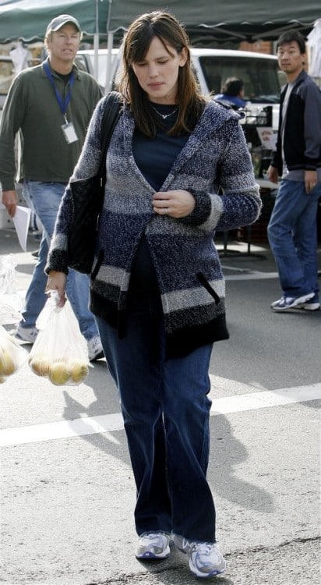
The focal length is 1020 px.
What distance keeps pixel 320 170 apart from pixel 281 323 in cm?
142

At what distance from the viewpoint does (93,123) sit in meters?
3.56

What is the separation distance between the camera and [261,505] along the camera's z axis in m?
4.27

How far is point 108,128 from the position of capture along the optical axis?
11.4 feet

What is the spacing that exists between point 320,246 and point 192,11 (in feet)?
12.0

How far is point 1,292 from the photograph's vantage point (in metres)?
3.88

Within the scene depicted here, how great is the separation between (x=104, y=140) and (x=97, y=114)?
0.11 metres

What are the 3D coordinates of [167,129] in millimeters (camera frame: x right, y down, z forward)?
(25, -545, 3410)

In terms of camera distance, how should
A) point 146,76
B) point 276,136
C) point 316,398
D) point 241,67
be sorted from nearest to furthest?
point 146,76 < point 316,398 < point 276,136 < point 241,67

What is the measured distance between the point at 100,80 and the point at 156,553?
34.3 ft

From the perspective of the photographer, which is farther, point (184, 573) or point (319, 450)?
point (319, 450)

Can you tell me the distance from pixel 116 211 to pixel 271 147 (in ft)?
26.4

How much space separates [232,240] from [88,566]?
30.1ft

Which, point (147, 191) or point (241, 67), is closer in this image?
point (147, 191)

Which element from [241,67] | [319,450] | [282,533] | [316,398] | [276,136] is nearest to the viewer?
[282,533]

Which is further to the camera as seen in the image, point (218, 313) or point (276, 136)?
point (276, 136)

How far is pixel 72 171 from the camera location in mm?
6703

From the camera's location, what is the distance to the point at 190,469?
3529mm

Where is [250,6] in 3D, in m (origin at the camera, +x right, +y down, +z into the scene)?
(0.88, -2.80, 10.03)

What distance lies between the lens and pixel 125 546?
12.6ft

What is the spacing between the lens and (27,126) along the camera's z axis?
671cm

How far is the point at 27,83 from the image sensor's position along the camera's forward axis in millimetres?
6625

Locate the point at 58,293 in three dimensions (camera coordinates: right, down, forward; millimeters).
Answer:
(-367, 4, 3689)
